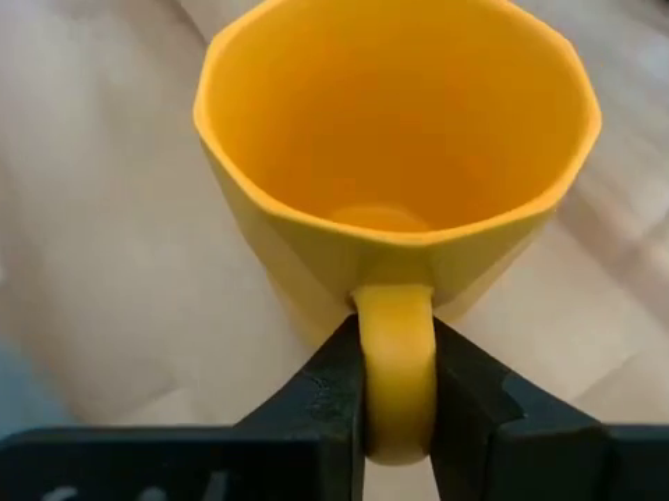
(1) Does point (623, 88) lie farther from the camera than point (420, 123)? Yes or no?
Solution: yes
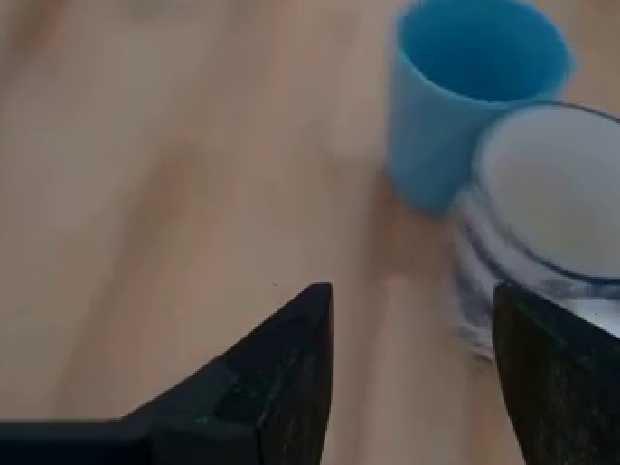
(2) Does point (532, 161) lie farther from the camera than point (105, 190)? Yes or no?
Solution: no
